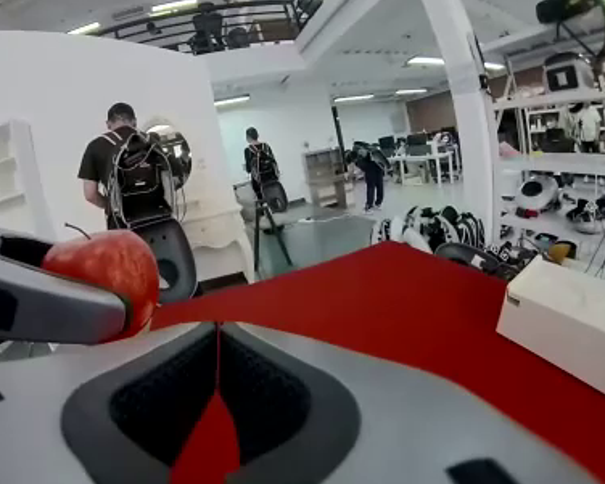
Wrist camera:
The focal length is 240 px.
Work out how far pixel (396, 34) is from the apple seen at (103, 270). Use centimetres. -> It comes to 455 centimetres.
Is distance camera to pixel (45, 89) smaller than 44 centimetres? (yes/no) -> no
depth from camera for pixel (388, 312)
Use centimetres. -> Depth: 46 centimetres.
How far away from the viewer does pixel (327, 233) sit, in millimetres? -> Looks like 3236 millimetres.
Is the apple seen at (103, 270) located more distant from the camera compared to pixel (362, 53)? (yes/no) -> no
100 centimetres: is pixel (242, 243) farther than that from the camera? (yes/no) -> yes
